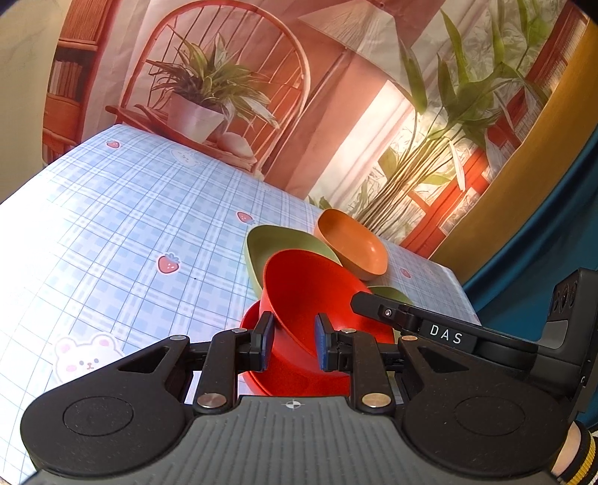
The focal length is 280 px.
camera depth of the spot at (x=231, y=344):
9cm.
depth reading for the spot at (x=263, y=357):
10cm.
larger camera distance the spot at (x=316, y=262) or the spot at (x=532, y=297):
The spot at (x=532, y=297).
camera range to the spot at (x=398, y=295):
42cm.
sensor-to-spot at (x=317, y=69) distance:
48cm.
